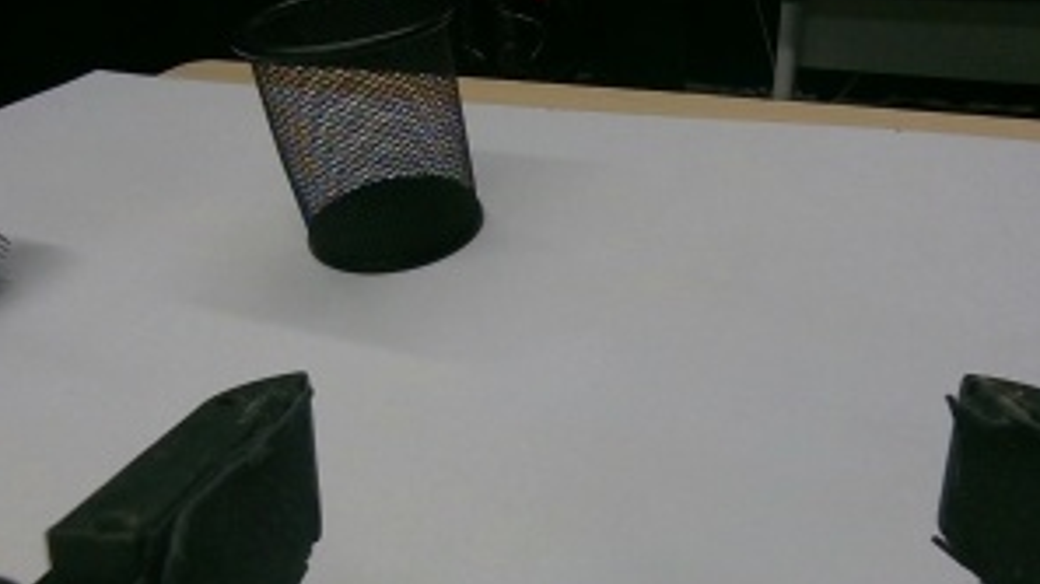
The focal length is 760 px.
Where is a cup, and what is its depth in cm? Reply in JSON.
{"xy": [344, 47], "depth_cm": 27.1}
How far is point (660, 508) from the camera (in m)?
0.220
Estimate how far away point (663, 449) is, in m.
0.239
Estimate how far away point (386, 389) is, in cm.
27.1
